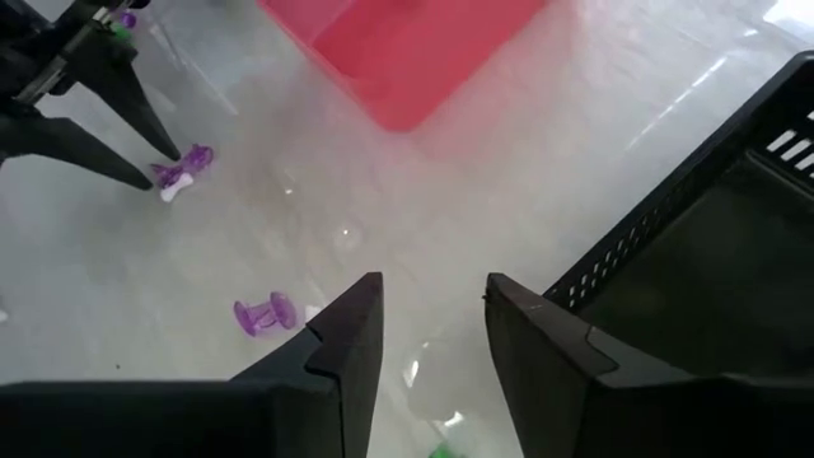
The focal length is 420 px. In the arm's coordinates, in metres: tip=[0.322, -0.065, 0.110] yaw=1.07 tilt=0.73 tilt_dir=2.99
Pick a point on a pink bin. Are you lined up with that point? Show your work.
Pink bin: at (439, 29)
Spot straight below the gripper: (488, 329)
Offset right in the picture ~ -0.009 m
Offset up in the picture ~ 0.131 m
Picture right, in the arm's axes = (cos(yaw), sin(yaw)) = (cos(1.07), sin(1.07)) = (0.480, 0.877)
Picture up, in the arm's axes = (-sin(yaw), cos(yaw)) = (-0.877, 0.480)
Move = offset right * picture right + offset up * picture up = -0.009 * (0.480, 0.877) + 0.131 * (-0.877, 0.480) = (-0.119, 0.055) m
Goal = tip + move = (0.322, -0.065) + (-0.119, 0.055) = (0.203, -0.010) m
Length of the move = sqrt((-0.119)**2 + 0.055**2) = 0.131 m
Lined up (within 0.02 m)? 0.131 >= 0.02, so no
